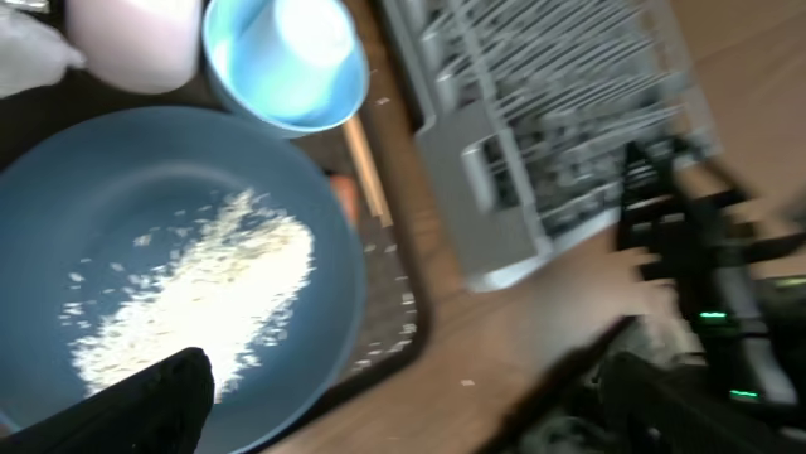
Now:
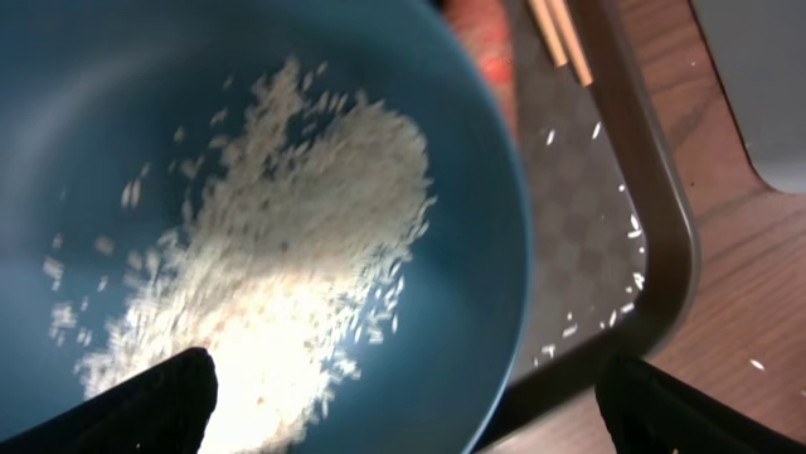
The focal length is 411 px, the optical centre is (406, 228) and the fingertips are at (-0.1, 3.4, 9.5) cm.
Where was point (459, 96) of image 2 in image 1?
[334, 220]
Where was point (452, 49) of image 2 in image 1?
[337, 199]
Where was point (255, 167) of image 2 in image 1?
[219, 237]
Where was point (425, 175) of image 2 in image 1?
[311, 255]
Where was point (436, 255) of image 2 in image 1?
[311, 297]
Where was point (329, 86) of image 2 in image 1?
[267, 204]
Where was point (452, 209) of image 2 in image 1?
[323, 273]
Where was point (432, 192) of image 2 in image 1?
[314, 264]
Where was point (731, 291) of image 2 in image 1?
[453, 343]
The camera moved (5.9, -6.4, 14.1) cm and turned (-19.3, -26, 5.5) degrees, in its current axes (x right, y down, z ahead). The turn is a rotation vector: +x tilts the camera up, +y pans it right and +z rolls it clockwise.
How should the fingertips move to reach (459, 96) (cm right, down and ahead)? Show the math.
In image 1: (334, 220)
Lens distortion: small
Corrected for the turn = (334, 220) rotated by (19.3, 26, -5.5) degrees = (520, 69)
Disparity in x = 520 − 459 = 61 px
Pixels from centre = 520 − 406 = 114 px
Depth = (focal length × move right − pixels from centre × move ahead) ÷ disparity = (411 × 5.9 − 114 × 14.1) ÷ 61 = (2424.9 − 1607.4) ÷ 61 = 817.5 ÷ 61 = 13.4 cm
Right of the camera = (x − centre x) × depth ÷ focal length = (459 − 406) × 13.4 ÷ 411 = 1.7 cm
Down from the camera = (y − centre y) × depth ÷ focal length = (96 − 228) × 13.4 ÷ 411 = -4.3 cm
From the fingertips = (right, down, depth) − fingertips = (1.7, -4.3, 13.4) − (-0.1, 3.4, 9.5) = (1.8, -7.7, 3.9) cm
Between the fingers? no
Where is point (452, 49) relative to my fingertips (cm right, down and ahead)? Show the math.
In image 1: (337, 199)
Lens distortion: small
Corrected for the turn = (337, 199) rotated by (19.3, 26, -5.5) degrees = (521, 43)
Disparity in x = 521 − 452 = 69 px
Pixels from centre = 521 − 406 = 115 px
Depth = (focal length × move right − pixels from centre × move ahead) ÷ disparity = (411 × 5.9 − 115 × 14.1) ÷ 69 = (2424.9 − 1621.5) ÷ 69 = 803.4 ÷ 69 = 11.6 cm
Right of the camera = (x − centre x) × depth ÷ focal length = (452 − 406) × 11.6 ÷ 411 = 1.3 cm
Down from the camera = (y − centre y) × depth ÷ focal length = (49 − 228) × 11.6 ÷ 411 = -5.1 cm
From the fingertips = (right, down, depth) − fingertips = (1.3, -5.1, 11.6) − (-0.1, 3.4, 9.5) = (1.4, -8.5, 2.1) cm
Between the fingers? no
